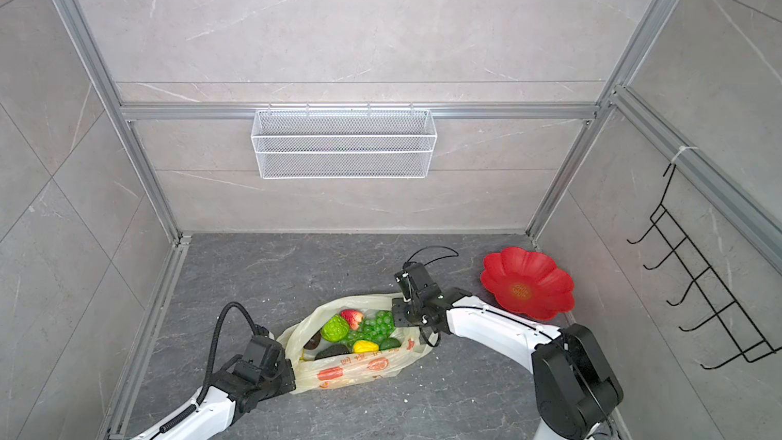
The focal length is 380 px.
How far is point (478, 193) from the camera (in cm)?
115.2
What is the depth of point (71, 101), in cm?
81.5
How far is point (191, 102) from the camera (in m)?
0.928
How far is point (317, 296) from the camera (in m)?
1.079
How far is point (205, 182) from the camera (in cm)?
111.2
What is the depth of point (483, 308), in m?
0.621
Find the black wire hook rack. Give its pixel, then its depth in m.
(665, 221), 0.774 m
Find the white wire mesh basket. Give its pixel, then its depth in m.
(288, 148), 0.902 m
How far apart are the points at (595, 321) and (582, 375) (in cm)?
57.4
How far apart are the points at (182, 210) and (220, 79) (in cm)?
46.3
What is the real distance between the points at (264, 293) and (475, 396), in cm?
61.5
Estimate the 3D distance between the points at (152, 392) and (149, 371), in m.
0.059
